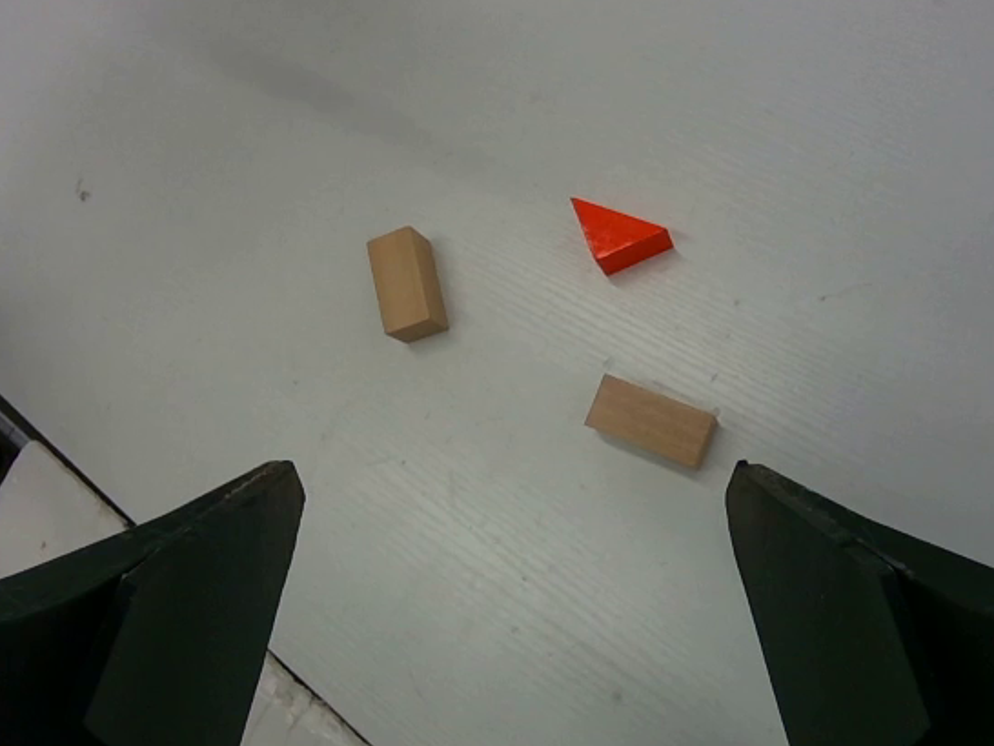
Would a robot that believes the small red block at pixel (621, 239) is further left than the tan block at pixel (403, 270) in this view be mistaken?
yes
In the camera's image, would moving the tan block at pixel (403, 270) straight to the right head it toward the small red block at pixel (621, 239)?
yes
